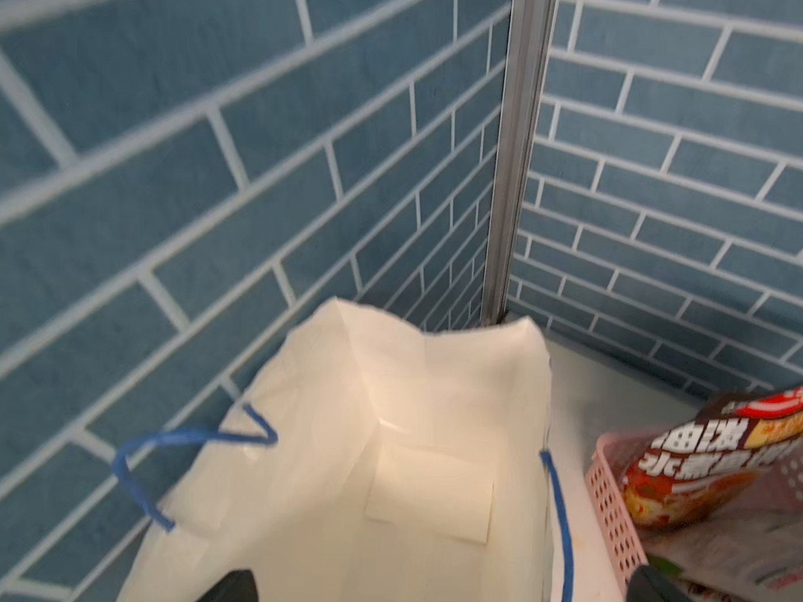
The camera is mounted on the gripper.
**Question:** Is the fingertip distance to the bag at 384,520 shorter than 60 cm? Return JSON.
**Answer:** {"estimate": true}

